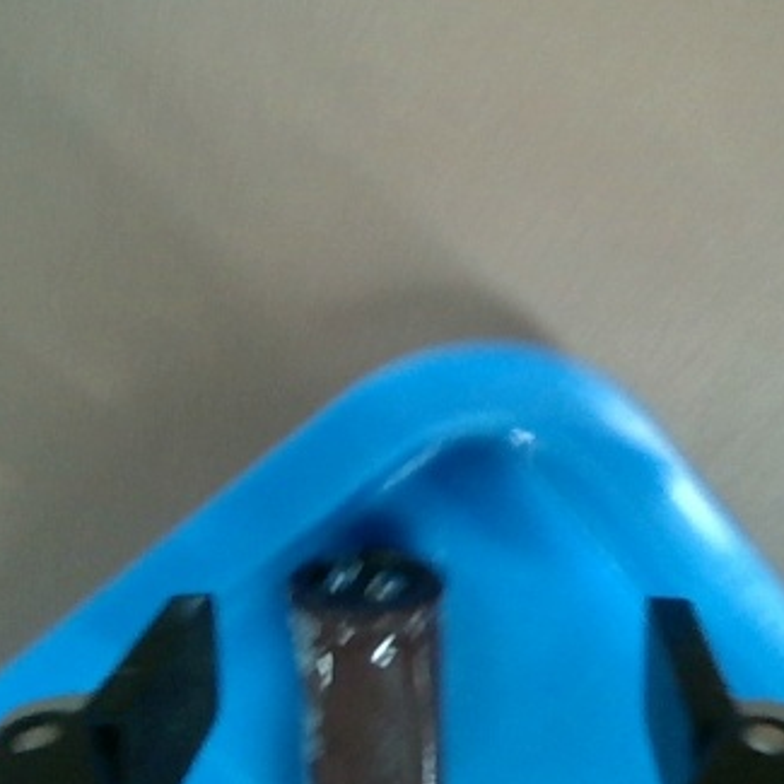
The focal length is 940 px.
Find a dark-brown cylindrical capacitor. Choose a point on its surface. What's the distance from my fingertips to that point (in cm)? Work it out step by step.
Where the fingertips would meet: pixel (429, 665), depth: about 16.4 cm
Dark-brown cylindrical capacitor: pixel (365, 609), depth: about 16.1 cm
Ahead = object depth - fingertip depth = 16.1 - 16.4 = -0.3 cm
Right of the fingertips: about -1.1 cm
Down from the fingertips: about -1.1 cm
Total distance = sqrt(ahead^2 + right^2 + down^2) = sqrt((-0.3)^2 + (-1.1)^2 + (-1.1)^2) = 1.6 cm
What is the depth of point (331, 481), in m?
0.151
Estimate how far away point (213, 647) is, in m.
0.152
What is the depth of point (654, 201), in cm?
18.0
